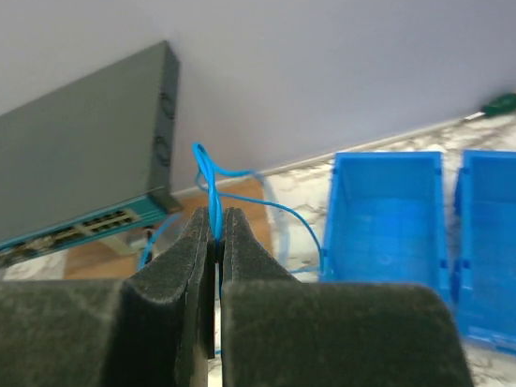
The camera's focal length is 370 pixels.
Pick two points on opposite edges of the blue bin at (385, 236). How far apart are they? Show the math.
Real size ~ 14.6 cm
Edge pixels: (326, 228), (444, 228)
Apparent size = 444 - 326 = 118 px
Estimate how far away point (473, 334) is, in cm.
42.8
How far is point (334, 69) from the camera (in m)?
0.593
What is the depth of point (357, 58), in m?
0.578
